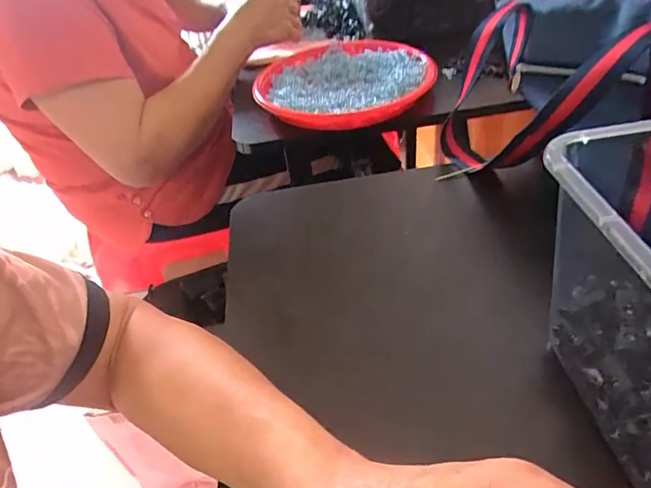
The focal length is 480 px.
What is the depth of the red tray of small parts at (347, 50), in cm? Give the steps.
Endpoints: (252, 94), (438, 75)
Real size ~ 26.0 cm
Apparent size = sqrt((438 - 252)**2 + (94 - 75)**2) = 187 px
Distance = focal length * real size / apparent size = 480 * 26.0 / 187 = 66.7 cm
